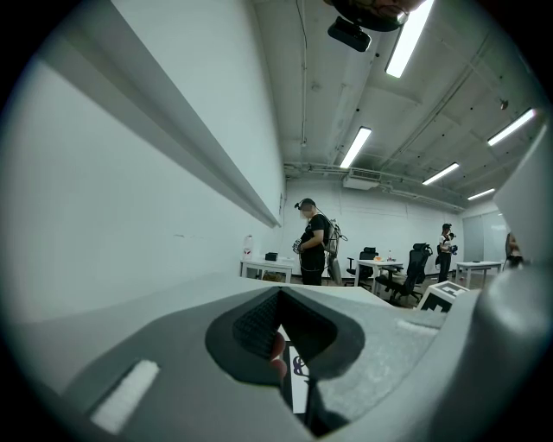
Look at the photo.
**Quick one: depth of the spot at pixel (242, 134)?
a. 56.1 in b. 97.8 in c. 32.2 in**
c. 32.2 in

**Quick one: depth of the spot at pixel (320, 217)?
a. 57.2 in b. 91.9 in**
a. 57.2 in

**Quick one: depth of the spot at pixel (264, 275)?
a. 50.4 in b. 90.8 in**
b. 90.8 in

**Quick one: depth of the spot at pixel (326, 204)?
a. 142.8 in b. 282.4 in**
a. 142.8 in

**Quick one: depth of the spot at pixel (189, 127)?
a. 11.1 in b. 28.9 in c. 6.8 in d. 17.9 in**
d. 17.9 in

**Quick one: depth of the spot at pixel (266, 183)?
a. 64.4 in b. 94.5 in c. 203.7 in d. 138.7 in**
a. 64.4 in

